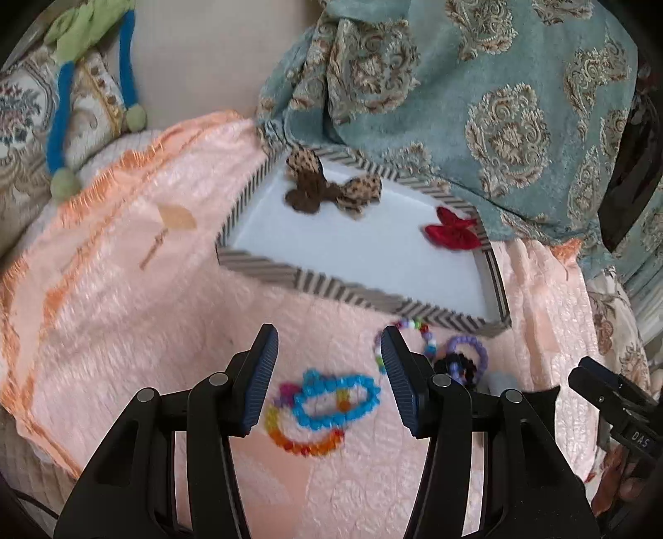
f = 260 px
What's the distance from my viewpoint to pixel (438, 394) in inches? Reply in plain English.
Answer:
From the viewpoint of this photo, pixel (438, 394) is 2.7 inches away.
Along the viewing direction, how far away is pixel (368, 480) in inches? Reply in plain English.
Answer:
The distance from the camera to pixel (368, 480) is 5.9 inches.
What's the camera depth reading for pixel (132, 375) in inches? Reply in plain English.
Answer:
As far as I can tell, pixel (132, 375) is 5.6 inches from the camera.
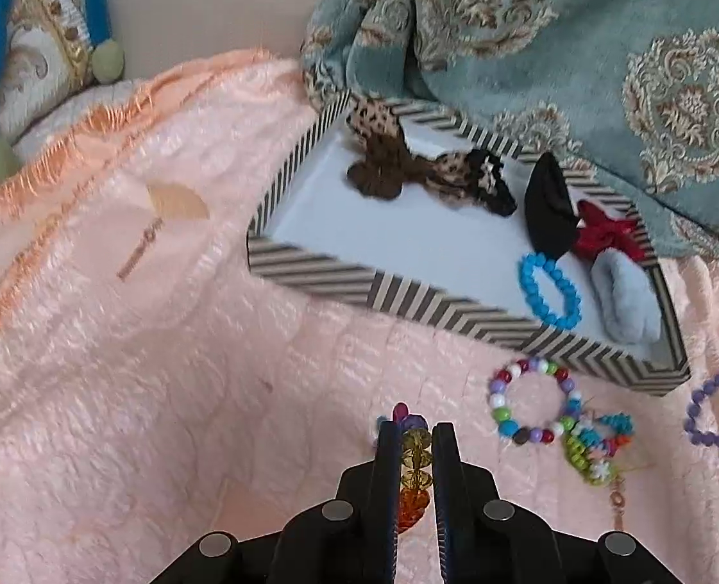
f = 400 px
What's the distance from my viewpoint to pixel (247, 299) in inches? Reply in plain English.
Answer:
From the viewpoint of this photo, pixel (247, 299) is 8.8 inches away.
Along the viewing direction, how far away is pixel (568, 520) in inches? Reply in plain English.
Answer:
The distance from the camera to pixel (568, 520) is 6.8 inches.
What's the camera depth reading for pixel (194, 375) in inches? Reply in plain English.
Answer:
As far as I can tell, pixel (194, 375) is 7.1 inches from the camera.
